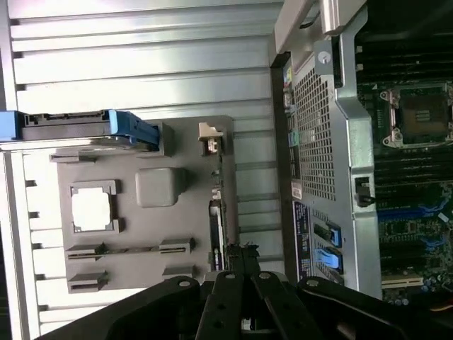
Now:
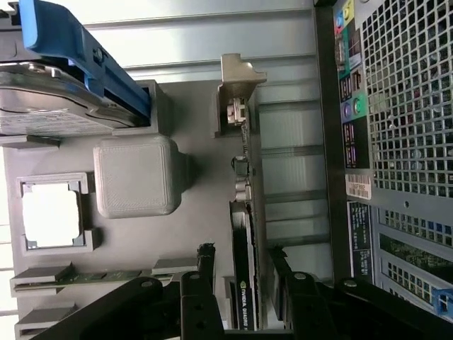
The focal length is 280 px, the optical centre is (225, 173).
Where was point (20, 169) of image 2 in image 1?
[68, 177]
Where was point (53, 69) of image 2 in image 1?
[117, 137]
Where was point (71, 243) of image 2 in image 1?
[104, 228]
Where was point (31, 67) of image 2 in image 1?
[109, 137]
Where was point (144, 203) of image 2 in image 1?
[160, 200]
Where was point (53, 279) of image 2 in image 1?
[93, 251]
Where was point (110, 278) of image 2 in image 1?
[130, 251]
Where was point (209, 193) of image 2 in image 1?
[199, 194]
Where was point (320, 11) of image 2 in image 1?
[274, 71]
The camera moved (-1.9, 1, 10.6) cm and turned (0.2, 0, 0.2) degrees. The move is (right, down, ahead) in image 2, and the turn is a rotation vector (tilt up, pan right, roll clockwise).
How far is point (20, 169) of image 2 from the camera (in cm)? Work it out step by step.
In image 1: (68, 177)
Lens distortion: small
With the camera's turn undone = (68, 177) rotated by (-0.2, 0, -0.2) degrees = (68, 179)
Parallax in x = 68 − 20 = 48 px
Pixels from centre = 68 − 225 = -157 px
Depth = (focal length × move right − pixels from centre × move ahead) ÷ parallax = (280 × (-1.9) − (-157) × 10.6) ÷ 48 = (-532 − (-1664.2)) ÷ 48 = 1132.2 ÷ 48 = 23.6 cm
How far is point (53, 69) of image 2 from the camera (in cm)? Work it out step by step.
In image 1: (117, 137)
Lens distortion: small
With the camera's turn undone = (117, 137) rotated by (-0.2, 0, -0.2) degrees = (117, 138)
Parallax in y = 138 − 69 = 69 px
Pixels from centre = 138 − 173 = -35 px
Depth = (focal length × move down − pixels from centre × move ahead) ÷ parallax = (280 × 1 − (-35) × 10.6) ÷ 69 = (280 − (-371)) ÷ 69 = 651 ÷ 69 = 9.4 cm
